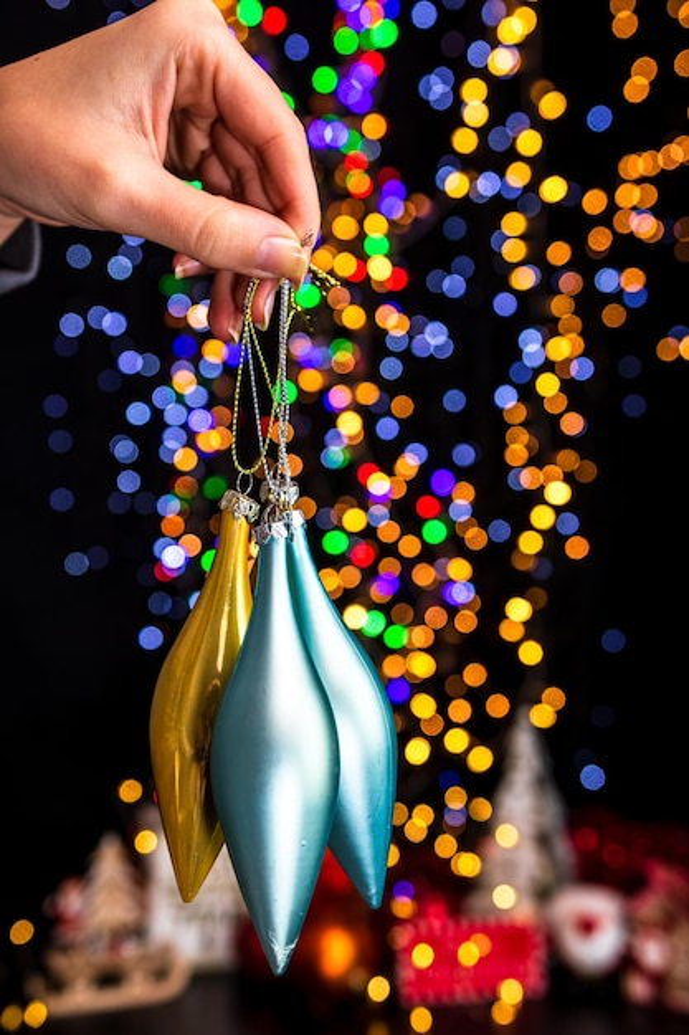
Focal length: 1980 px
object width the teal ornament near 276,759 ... 3.9 cm
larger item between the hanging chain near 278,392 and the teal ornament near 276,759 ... The teal ornament
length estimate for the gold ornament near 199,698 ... 12.9 cm
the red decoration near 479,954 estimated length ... 8.9 cm
